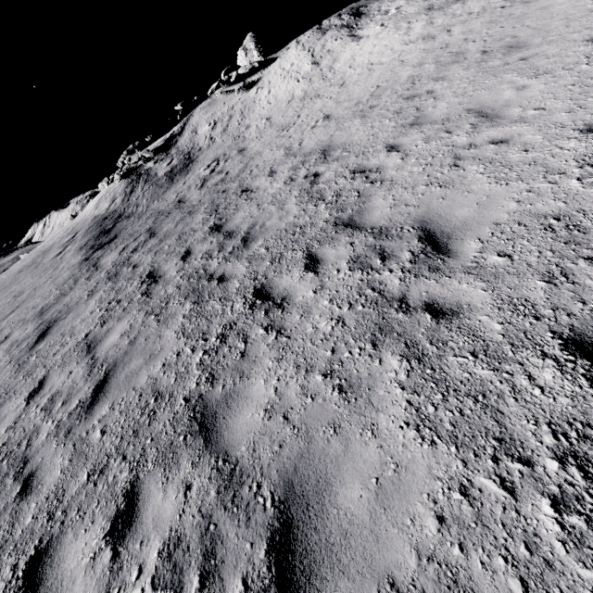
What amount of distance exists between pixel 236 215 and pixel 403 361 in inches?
263

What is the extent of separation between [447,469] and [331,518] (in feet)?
3.35

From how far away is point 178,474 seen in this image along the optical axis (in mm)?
3260

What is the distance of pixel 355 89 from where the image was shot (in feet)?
41.0

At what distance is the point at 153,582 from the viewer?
8.54ft

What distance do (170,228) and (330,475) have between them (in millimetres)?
9560

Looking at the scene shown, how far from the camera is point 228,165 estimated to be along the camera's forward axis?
13133 mm

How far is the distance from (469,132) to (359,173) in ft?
7.63

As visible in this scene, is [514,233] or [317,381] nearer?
[317,381]

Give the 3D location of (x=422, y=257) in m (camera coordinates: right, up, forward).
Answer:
(1.79, 0.56, 4.20)

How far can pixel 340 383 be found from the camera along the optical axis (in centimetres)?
330

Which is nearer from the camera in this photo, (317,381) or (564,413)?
(564,413)

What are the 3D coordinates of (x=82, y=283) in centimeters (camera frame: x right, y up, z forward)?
(-676, 39, 934)

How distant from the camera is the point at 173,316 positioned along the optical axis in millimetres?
5734

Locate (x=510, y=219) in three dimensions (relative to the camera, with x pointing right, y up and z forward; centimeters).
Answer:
(291, 105, 402)

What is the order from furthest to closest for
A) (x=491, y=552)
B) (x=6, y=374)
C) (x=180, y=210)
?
(x=180, y=210), (x=6, y=374), (x=491, y=552)

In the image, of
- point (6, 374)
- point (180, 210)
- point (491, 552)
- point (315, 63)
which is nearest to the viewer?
point (491, 552)

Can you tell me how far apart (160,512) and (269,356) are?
6.53ft

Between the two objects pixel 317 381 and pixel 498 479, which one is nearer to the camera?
pixel 498 479

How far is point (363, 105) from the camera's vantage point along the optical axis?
419 inches

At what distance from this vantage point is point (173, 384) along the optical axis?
433 cm

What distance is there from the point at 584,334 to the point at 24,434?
7603 millimetres

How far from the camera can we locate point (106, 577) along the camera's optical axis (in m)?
2.78
